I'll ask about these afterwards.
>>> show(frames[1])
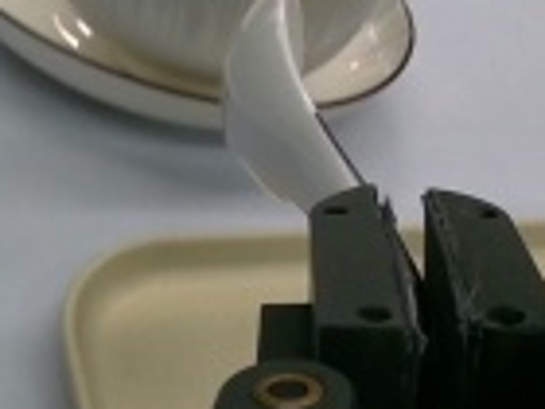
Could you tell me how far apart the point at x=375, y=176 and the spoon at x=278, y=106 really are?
151 millimeters

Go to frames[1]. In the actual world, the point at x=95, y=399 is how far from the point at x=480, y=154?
200 millimeters

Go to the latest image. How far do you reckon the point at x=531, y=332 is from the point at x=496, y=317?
5 millimeters

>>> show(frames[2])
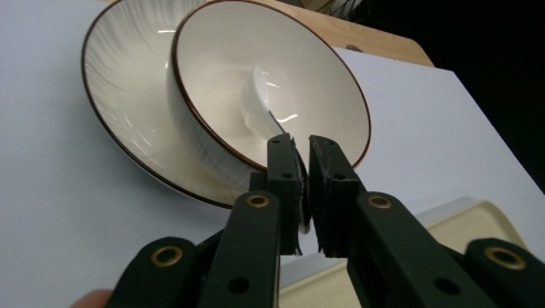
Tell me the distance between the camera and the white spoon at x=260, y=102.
160 millimeters

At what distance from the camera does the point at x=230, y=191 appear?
147 millimeters

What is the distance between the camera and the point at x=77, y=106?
162 millimeters

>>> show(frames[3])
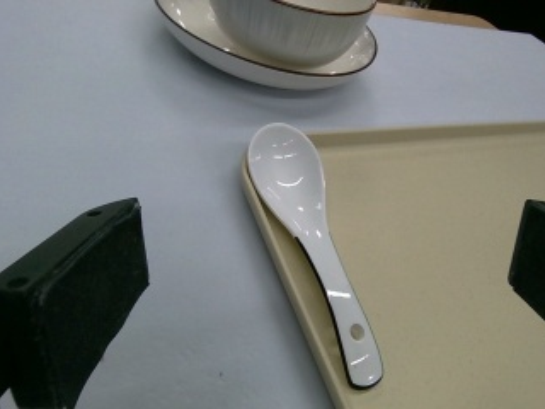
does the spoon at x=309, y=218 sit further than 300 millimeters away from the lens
no

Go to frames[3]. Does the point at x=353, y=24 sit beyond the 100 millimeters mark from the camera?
yes

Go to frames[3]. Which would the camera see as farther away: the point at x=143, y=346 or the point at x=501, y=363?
the point at x=501, y=363

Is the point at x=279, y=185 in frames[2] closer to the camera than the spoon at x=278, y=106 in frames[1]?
yes

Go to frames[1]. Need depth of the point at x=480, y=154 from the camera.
341 millimeters

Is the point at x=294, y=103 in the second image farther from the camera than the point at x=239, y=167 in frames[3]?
no

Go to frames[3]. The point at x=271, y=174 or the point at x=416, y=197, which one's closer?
the point at x=271, y=174

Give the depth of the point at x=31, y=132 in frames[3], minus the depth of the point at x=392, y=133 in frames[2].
-115 millimeters

